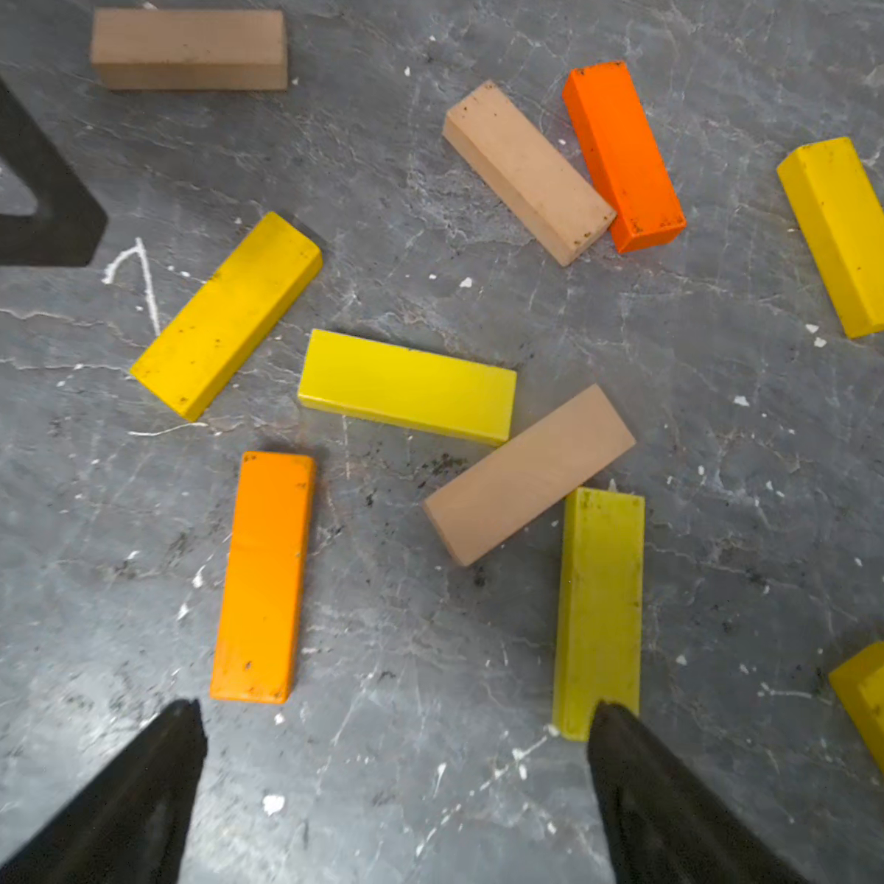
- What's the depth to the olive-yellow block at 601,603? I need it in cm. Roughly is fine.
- 20 cm
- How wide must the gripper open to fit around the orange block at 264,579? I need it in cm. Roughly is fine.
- 3 cm
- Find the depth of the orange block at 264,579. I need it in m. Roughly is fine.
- 0.19 m
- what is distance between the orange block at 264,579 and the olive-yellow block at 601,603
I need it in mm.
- 132 mm
